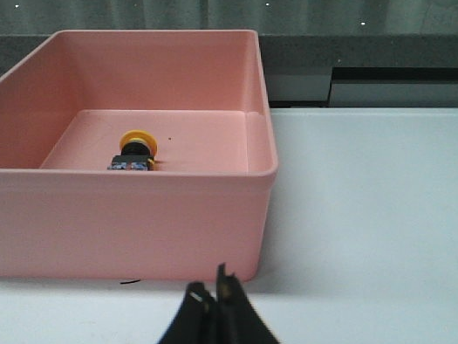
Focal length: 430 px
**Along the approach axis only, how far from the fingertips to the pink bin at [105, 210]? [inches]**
6

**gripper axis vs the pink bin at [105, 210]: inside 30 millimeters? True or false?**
False.

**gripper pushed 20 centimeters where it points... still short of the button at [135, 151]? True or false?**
True.

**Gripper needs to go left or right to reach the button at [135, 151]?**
left

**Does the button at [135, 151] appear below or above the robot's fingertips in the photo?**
Above.

